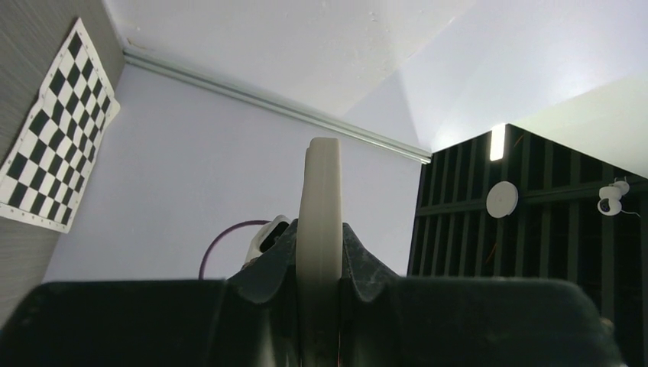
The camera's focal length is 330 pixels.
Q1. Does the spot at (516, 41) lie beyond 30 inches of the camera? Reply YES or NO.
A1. NO

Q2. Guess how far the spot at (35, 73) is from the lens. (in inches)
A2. 18.7 inches

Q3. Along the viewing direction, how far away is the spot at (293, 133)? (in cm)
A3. 98.8 centimeters

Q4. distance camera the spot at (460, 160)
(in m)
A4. 2.682 meters

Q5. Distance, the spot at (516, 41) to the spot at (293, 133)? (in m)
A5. 0.604 meters

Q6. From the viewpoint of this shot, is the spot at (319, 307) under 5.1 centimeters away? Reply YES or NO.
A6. NO

